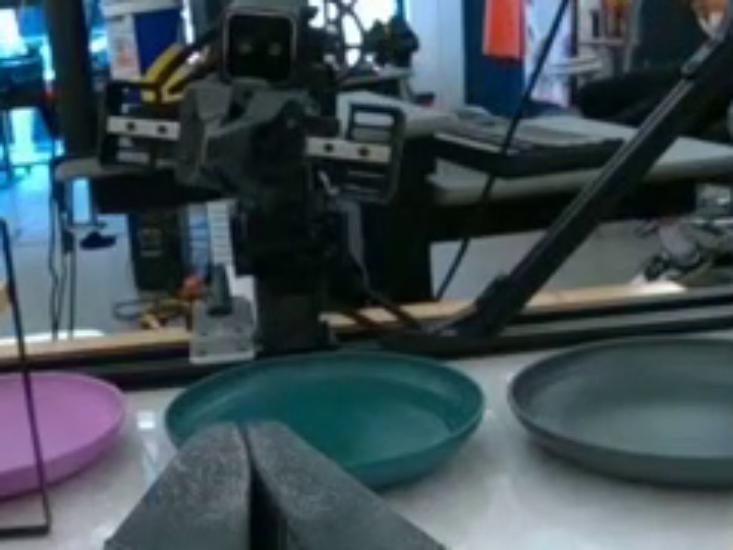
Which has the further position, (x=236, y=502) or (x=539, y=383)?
(x=539, y=383)

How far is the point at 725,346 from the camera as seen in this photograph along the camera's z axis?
2.332 ft

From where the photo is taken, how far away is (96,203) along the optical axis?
1104 mm

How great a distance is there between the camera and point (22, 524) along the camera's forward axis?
54.8 cm

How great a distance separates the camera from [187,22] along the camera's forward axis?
1.263 m

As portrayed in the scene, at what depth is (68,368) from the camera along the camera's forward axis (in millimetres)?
808

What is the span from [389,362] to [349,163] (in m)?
0.170

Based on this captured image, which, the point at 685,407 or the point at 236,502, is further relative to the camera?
the point at 685,407

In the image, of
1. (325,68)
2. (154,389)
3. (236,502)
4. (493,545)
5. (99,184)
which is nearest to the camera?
(236,502)

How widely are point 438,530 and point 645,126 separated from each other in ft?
1.328

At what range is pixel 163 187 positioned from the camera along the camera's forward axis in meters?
1.117

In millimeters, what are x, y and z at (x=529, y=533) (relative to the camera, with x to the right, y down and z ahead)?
(80, 132, 527)

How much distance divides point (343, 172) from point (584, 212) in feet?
0.863

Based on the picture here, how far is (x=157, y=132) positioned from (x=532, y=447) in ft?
2.192

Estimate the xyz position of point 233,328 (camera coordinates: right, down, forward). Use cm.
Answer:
(-11.3, 4.5, 82.5)

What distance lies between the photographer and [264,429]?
0.101 m

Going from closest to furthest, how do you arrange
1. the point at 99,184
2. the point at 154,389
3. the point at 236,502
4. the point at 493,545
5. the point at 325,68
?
the point at 236,502, the point at 493,545, the point at 325,68, the point at 154,389, the point at 99,184

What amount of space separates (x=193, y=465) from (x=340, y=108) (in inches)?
22.06

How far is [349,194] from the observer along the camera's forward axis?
2.032ft

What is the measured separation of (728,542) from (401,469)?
0.163 meters

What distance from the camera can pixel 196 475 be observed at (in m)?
0.088

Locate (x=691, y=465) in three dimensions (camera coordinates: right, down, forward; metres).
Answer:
(0.163, 0.099, 0.555)

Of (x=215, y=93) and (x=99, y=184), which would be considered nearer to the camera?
(x=215, y=93)
